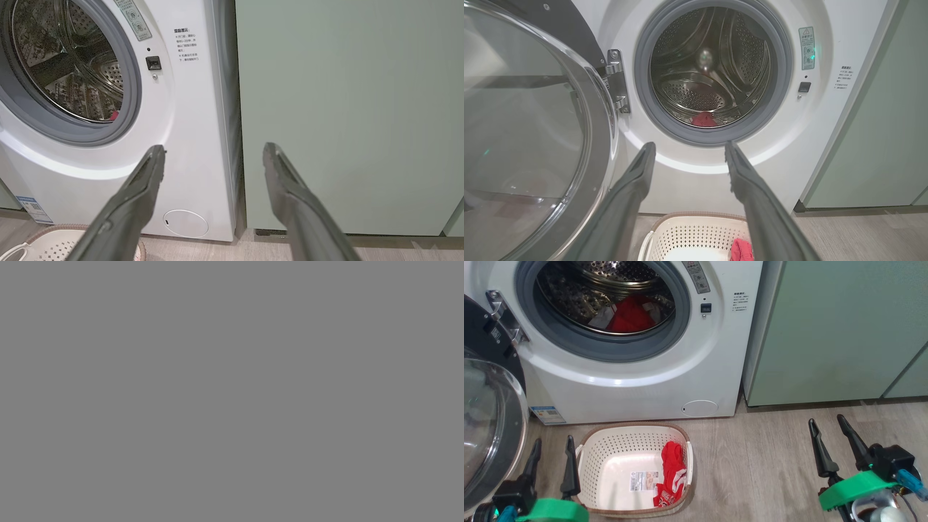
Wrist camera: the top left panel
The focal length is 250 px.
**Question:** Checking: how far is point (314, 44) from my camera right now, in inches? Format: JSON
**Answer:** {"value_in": 13.2}

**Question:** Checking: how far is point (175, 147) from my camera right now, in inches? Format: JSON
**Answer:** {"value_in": 17.9}

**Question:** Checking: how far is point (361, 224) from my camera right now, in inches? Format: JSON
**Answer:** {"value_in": 21.7}

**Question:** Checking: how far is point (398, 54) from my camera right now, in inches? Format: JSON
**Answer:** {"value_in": 13.3}

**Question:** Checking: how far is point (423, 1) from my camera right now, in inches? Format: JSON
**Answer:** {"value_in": 11.7}

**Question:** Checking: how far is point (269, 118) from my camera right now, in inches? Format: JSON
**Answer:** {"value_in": 16.1}

